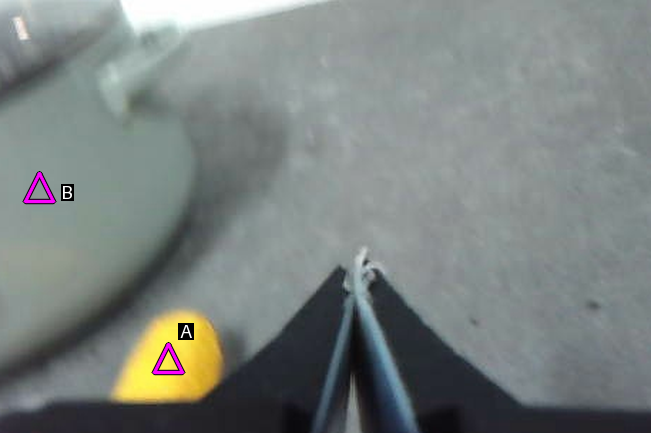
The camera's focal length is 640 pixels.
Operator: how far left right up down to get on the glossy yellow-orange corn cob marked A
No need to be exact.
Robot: Left 3 inches; down 4 inches
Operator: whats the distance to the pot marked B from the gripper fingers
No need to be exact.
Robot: Around 9 inches
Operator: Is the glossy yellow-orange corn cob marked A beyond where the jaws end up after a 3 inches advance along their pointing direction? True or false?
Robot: True
